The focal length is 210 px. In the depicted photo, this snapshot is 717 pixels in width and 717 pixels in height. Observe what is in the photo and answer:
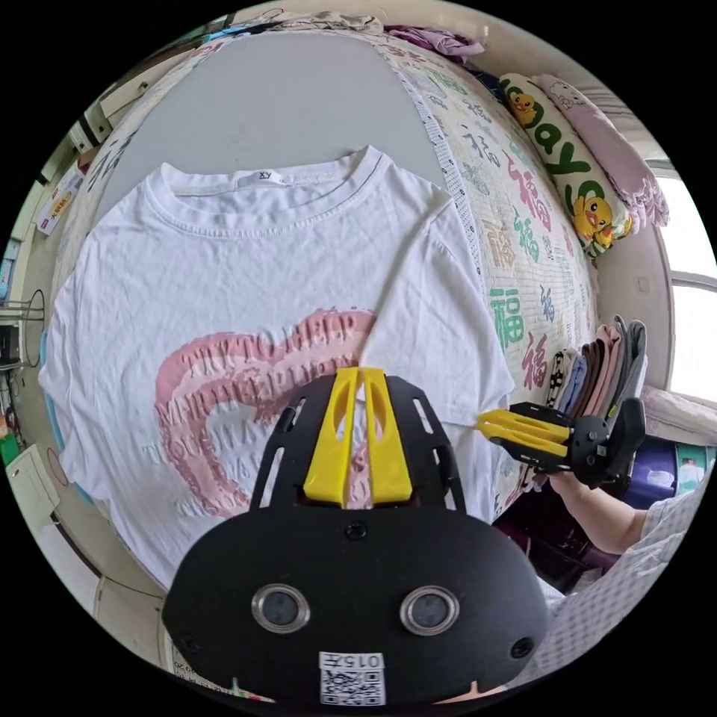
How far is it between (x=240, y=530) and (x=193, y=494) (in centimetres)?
18.9

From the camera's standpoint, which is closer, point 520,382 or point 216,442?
point 216,442

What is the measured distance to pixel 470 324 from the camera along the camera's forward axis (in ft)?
0.814

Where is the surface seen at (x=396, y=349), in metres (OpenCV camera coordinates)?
(0.036, -0.016, 0.208)

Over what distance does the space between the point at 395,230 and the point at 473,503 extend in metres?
0.461

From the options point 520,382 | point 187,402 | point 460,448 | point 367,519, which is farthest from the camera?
point 520,382

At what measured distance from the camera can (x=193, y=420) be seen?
0.478 feet

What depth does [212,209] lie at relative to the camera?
0.131 meters

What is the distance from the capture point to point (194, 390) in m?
0.145

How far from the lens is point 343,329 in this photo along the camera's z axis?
7.35 inches

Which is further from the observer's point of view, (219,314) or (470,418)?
(470,418)

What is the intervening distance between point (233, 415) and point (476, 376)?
289 mm

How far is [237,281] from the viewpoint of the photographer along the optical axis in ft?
0.493

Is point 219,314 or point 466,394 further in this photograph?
point 466,394

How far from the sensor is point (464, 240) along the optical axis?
0.769 ft

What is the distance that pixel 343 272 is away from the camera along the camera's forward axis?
18.1 centimetres

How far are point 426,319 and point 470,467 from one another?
0.800 feet

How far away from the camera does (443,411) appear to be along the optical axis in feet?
0.792

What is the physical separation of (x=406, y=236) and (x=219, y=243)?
0.186 meters

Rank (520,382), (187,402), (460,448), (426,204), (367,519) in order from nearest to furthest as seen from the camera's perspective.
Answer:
(367,519)
(187,402)
(426,204)
(460,448)
(520,382)

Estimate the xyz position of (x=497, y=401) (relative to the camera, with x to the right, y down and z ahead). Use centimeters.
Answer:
(22.1, 5.8, 29.3)

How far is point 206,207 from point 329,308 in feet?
0.524

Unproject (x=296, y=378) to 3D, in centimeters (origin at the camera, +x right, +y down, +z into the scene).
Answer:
(-5.5, 1.1, 17.6)
